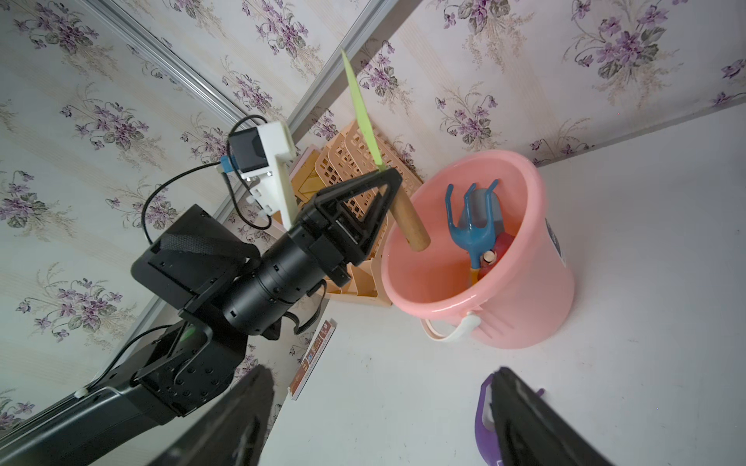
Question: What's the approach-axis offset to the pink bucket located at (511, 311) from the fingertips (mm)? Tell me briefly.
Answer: Roughly 154 mm ahead of the tips.

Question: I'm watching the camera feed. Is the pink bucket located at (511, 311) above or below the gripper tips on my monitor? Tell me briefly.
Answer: The pink bucket located at (511, 311) appears above the gripper tips in the image.

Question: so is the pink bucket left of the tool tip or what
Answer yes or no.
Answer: no

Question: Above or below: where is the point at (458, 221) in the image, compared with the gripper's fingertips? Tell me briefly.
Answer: In the image, the point at (458, 221) is above the gripper's fingertips.

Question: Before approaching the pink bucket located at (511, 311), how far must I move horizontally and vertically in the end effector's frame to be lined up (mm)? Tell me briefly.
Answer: Shift 143 mm to the right and 109 mm down.

